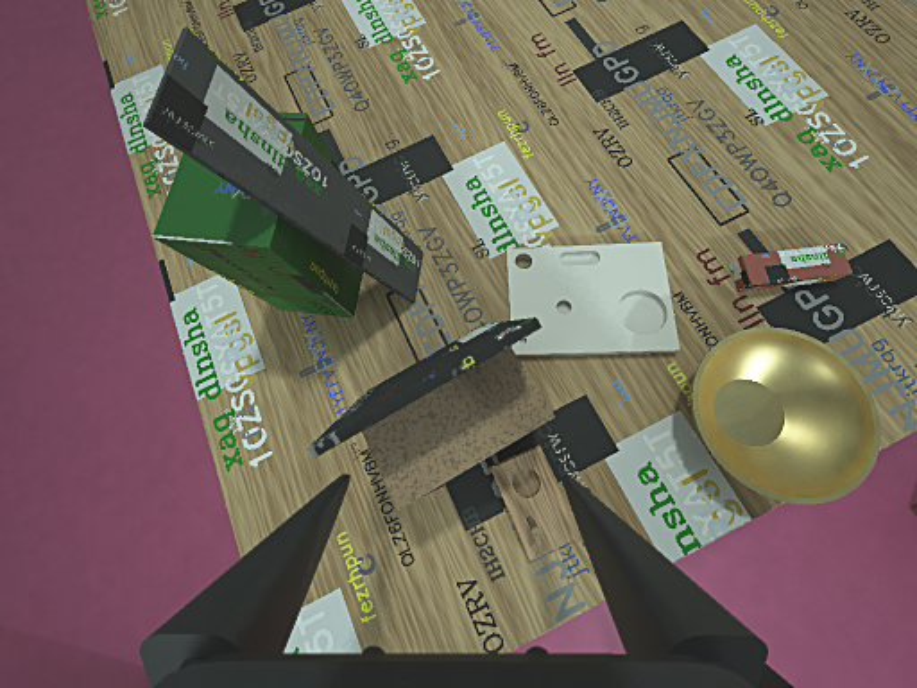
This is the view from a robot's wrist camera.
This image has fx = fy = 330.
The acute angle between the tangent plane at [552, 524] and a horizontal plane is 0 deg.
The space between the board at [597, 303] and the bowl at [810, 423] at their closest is 2 cm.
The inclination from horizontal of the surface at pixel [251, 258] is 90 deg.
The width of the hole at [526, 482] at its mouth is 2 cm.
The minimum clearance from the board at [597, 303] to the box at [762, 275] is 5 cm.
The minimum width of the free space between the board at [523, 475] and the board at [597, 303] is 7 cm.
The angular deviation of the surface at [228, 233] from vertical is 89 deg.
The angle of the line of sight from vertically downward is 14 deg.
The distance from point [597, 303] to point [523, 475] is 15 cm.
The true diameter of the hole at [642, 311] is 4 cm.
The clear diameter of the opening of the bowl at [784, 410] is 11 cm.
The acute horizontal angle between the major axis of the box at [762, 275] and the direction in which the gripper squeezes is 6 deg.
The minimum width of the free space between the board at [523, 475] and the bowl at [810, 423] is 10 cm.
